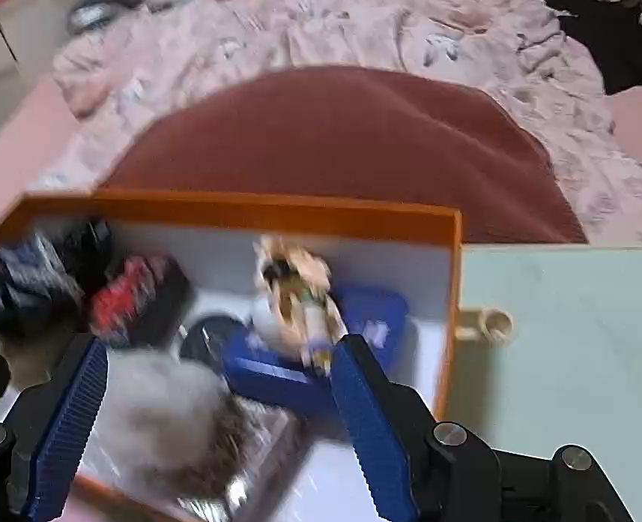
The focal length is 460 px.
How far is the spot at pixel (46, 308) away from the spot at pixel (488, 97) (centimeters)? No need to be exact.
I'd say 29 cm.
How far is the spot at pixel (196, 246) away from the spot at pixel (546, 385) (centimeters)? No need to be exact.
I'd say 18 cm.
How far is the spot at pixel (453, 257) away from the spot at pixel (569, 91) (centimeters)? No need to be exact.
I'd say 61 cm.
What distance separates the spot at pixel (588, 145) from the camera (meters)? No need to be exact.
The spot at pixel (588, 145) sits about 0.47 m away.
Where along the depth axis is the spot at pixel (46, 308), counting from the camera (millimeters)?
About 185 mm from the camera.
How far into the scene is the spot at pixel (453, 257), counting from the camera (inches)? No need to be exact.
Depth: 6 in.
